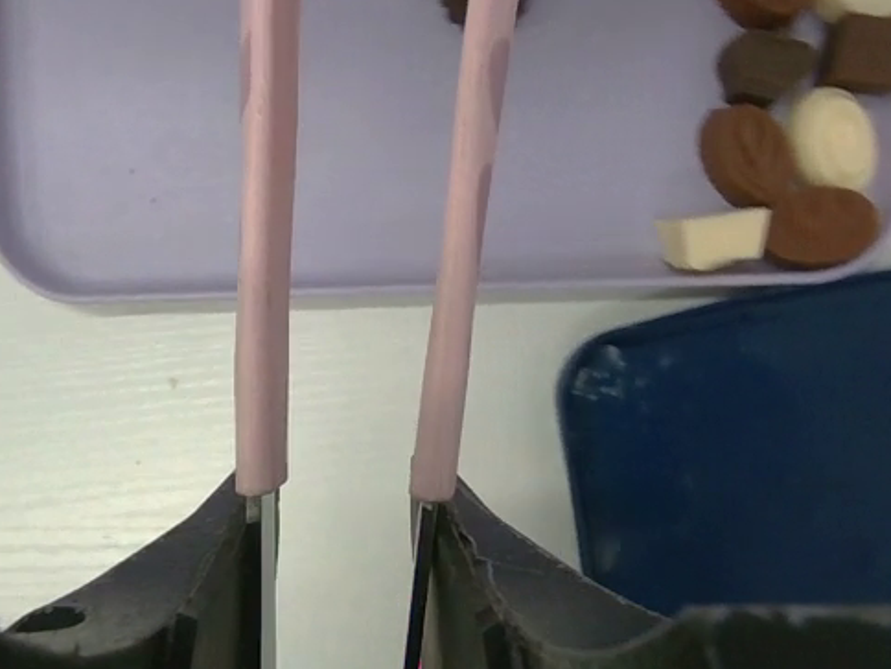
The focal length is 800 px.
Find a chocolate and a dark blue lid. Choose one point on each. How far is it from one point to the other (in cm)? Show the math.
Chocolate: pixel (748, 153), depth ~ 25.2 cm
Dark blue lid: pixel (851, 439), depth ~ 27.1 cm
Gap across the image ~ 10.3 cm
Depth gap = 27.1 - 25.2 = 1.9 cm
Distance = sqrt(gap across the image**2 + depth gap**2) = sqrt(10.3**2 + 1.9**2) = 10.5 cm
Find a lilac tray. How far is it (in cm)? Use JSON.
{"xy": [109, 129], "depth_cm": 27.1}
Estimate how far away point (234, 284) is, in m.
0.272
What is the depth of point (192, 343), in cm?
27.6
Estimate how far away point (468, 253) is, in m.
0.108
